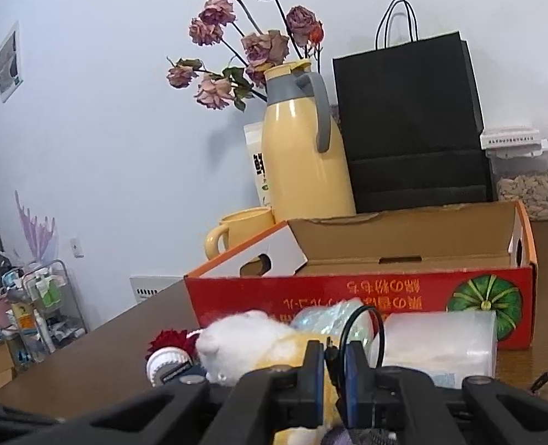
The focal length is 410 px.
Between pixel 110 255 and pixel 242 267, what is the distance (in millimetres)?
1181

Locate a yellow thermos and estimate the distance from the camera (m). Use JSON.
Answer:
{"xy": [303, 154], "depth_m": 0.640}

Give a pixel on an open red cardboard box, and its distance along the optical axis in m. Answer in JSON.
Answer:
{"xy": [361, 292], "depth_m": 0.315}

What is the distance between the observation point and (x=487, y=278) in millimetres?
262

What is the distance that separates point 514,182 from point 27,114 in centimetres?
199.0

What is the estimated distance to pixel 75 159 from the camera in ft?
4.896

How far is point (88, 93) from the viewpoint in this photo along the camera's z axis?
53.29 inches

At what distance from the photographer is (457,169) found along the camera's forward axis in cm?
63.5

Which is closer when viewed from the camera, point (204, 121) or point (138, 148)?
point (204, 121)

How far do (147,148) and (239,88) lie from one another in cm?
55.1

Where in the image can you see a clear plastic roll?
(438,341)

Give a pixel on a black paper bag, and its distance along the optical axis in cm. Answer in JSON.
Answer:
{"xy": [410, 126], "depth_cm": 67.0}

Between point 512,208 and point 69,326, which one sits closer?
point 512,208

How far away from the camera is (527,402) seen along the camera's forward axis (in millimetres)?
67

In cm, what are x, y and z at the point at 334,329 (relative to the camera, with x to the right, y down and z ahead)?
(4.2, 7.4, 27.8)

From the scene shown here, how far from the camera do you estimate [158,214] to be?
4.197 feet

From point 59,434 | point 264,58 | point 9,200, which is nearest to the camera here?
point 59,434

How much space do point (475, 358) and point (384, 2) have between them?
0.746 meters

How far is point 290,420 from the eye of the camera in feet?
0.283

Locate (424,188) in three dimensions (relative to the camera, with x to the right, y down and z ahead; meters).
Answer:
(0.260, -0.063, 0.678)

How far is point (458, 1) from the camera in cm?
64.6
